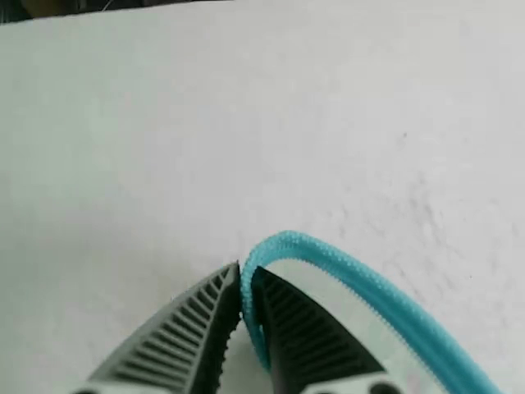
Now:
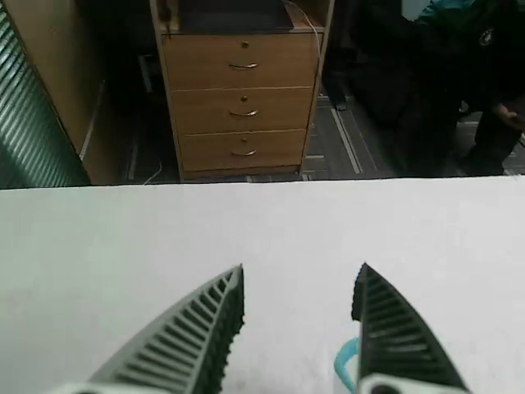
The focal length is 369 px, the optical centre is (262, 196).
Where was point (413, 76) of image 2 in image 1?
out of view
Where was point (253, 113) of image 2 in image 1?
out of view
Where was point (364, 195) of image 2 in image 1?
[370, 28]
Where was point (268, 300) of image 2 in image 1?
[248, 184]
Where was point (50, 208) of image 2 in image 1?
out of view
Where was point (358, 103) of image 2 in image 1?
out of view
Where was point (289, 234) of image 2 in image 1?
[270, 94]
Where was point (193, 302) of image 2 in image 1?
on the gripper
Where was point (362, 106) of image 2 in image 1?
out of view
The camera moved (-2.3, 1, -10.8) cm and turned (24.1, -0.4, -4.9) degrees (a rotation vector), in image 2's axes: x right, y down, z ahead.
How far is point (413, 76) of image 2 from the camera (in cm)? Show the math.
Same point in image 1: out of view, so can't triangulate
Depth ≈ 169.2 cm
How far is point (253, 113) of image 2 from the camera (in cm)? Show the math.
Same point in image 1: out of view, so can't triangulate
Depth ≈ 135.7 cm
